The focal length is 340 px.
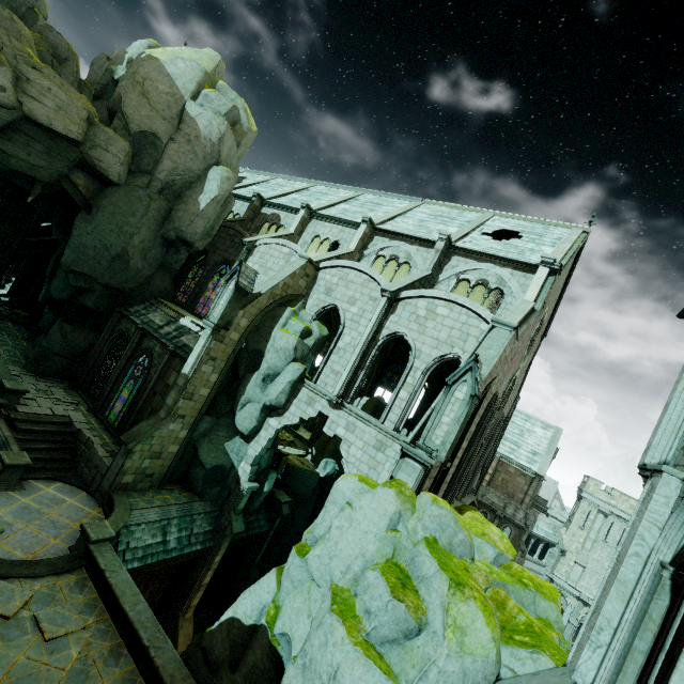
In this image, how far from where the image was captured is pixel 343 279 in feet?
66.1

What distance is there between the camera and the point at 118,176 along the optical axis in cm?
1984

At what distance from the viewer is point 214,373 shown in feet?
58.7

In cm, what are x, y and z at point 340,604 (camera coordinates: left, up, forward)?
(4, -653, 852)

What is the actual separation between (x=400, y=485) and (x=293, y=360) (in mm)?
10233

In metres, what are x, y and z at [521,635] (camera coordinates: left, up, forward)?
(-4.09, -6.70, 7.81)

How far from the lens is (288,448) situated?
102ft

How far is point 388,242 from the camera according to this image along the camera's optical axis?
77.4 ft

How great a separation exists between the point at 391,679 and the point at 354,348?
43.1ft

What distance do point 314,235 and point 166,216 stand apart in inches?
407

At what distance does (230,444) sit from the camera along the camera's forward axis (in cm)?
1930

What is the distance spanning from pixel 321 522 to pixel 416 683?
16.1 feet

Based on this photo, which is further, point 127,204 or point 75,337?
point 75,337

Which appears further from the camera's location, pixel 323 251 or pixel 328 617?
pixel 323 251

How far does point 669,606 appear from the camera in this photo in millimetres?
5641

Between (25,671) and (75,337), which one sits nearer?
(25,671)

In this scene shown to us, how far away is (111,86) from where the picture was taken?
27172 mm

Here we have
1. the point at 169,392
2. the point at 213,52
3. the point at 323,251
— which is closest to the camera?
the point at 169,392

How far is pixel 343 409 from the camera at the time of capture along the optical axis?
17.4 m

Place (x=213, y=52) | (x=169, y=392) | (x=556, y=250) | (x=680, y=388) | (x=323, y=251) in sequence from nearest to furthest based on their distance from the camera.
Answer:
1. (x=680, y=388)
2. (x=169, y=392)
3. (x=556, y=250)
4. (x=213, y=52)
5. (x=323, y=251)

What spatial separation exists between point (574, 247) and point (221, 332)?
21.1 meters

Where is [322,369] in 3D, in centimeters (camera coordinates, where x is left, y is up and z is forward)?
(109, -150, 1884)

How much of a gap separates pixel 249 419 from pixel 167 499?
18.1 feet
